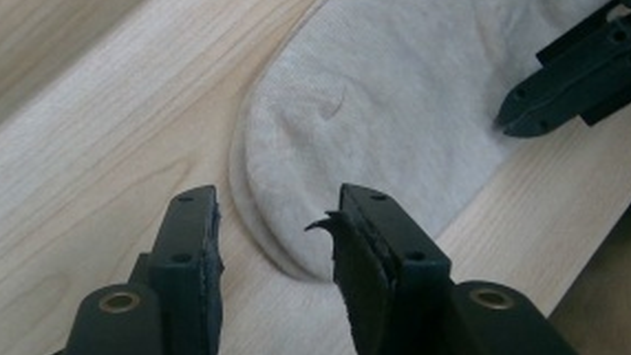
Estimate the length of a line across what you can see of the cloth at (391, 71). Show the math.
Real span ≈ 8.4 cm
Edges: (315, 10), (503, 160)
Apparent span = √((503 - 315)² + (160 - 10)²) = 241 px
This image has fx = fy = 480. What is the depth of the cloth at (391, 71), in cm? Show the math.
Distance = focal length × real span / apparent span = 480 × 8.4 / 241 = 16.7 cm
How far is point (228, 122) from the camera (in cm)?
14.8
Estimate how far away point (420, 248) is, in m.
0.08
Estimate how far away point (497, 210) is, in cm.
16.7
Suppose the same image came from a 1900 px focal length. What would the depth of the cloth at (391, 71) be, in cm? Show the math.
Distance = focal length × real span / apparent span = 1900 × 8.4 / 241 = 66.2 cm
